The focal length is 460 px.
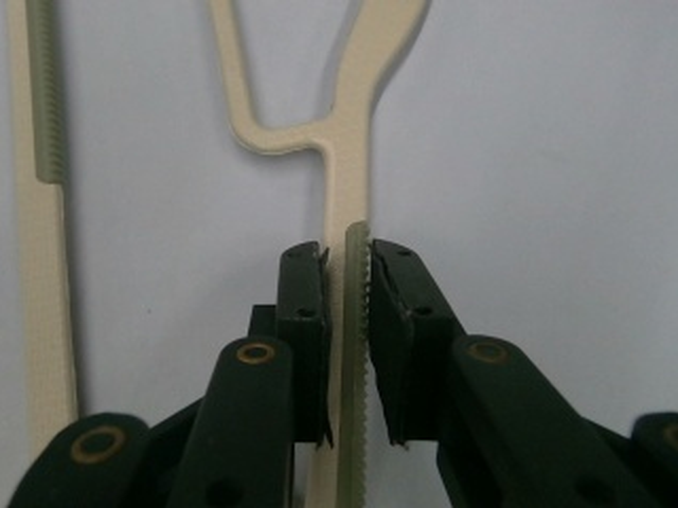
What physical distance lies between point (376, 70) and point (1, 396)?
0.124 metres

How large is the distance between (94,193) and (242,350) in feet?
0.257

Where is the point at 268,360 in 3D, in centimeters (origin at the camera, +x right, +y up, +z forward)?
(-1.1, -1.6, 6.7)

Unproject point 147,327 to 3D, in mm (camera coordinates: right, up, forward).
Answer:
(-49, -19, 113)

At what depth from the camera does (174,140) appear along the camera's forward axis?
0.403 feet

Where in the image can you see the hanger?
[348, 159]

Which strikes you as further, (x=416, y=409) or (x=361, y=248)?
(x=361, y=248)

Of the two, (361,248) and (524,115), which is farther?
(524,115)

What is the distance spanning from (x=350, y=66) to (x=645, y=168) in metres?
0.082

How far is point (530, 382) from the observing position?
6.3cm

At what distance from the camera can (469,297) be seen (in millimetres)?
118

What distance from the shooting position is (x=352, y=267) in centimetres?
9.7

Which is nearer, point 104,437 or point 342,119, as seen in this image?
point 104,437

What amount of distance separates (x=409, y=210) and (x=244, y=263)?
0.045 m

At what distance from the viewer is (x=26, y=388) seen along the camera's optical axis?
0.100m

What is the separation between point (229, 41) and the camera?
127 mm

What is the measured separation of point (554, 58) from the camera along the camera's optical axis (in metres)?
0.133

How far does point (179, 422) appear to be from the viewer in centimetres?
6.1
